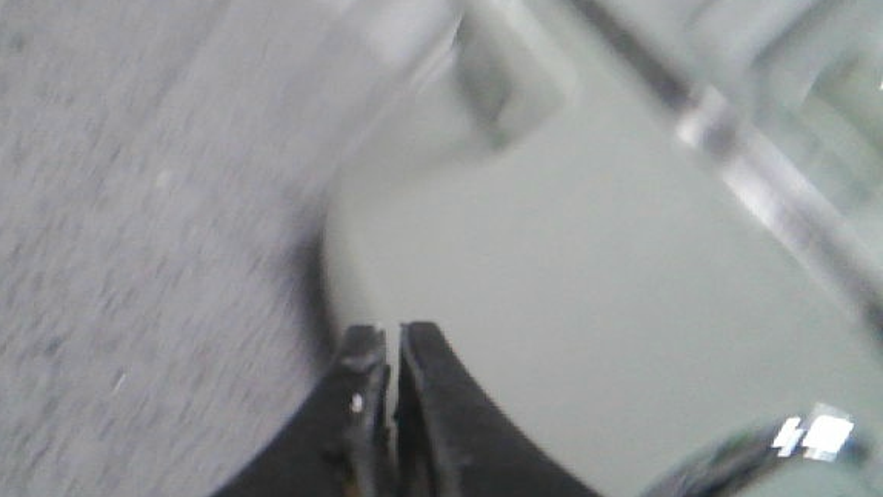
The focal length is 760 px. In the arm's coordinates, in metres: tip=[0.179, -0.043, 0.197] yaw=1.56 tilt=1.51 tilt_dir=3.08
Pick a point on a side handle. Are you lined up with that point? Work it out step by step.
Side handle: at (506, 68)
Spot straight below the gripper: below the picture
Error right in the picture ≈ 0.009 m
Error up in the picture ≈ 0.120 m
Picture right, in the arm's axes = (cos(yaw), sin(yaw)) = (cos(1.56), sin(1.56)) = (0.011, 1.000)
Picture up, in the arm's axes = (-sin(yaw), cos(yaw)) = (-1.000, 0.011)
Move = error right × picture right + error up × picture up = 0.009 × (0.011, 1.000) + 0.120 × (-1.000, 0.011) = (-0.120, 0.010) m
Goal = tip + move = (0.179, -0.043) + (-0.120, 0.010) = (0.059, -0.033) m
Distance to move = √((-0.120)² + 0.010²) = 0.120 m
Lined up (within 0.02 m)? 0.120 ≥ 0.02, so no
